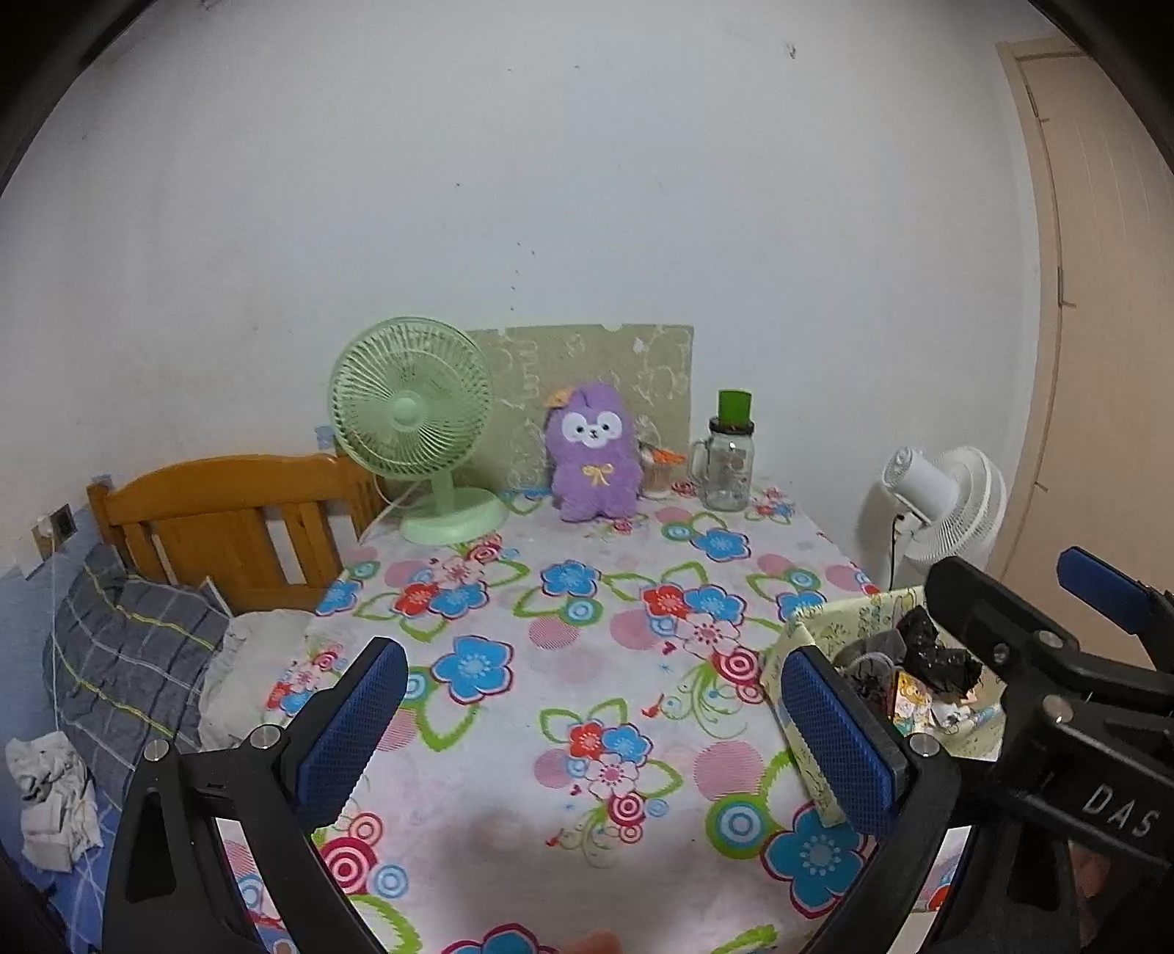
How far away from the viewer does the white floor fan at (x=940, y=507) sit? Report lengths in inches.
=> About 27.4 in.
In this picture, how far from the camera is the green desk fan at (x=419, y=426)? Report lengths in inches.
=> About 20.2 in.
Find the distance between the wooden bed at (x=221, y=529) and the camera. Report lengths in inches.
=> About 28.8 in.
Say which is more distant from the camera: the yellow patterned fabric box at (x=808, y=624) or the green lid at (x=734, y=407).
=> The green lid.
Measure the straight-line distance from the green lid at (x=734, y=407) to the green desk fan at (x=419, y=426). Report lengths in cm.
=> About 44.6 cm.
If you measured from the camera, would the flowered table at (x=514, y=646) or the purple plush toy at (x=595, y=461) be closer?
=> The flowered table.
